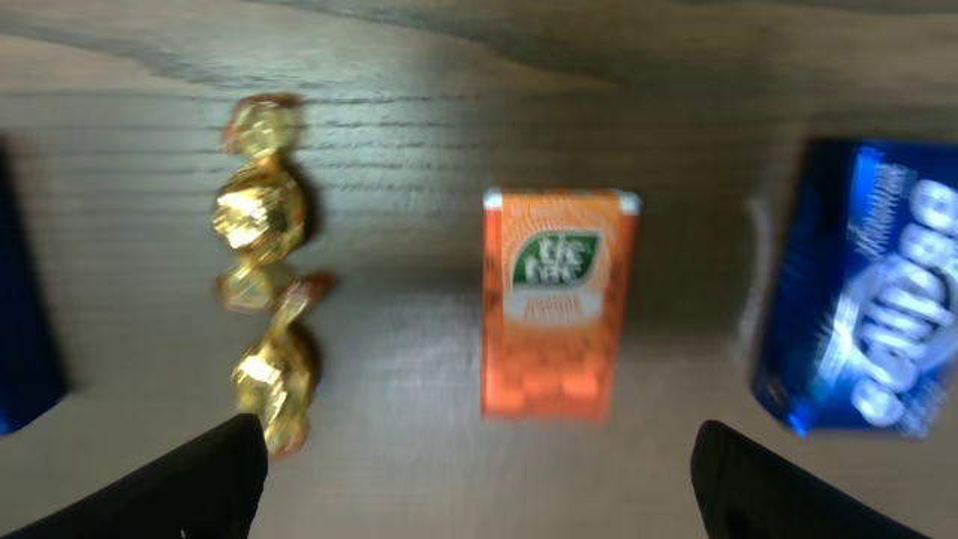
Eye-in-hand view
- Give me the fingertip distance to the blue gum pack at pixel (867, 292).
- 10.0 cm
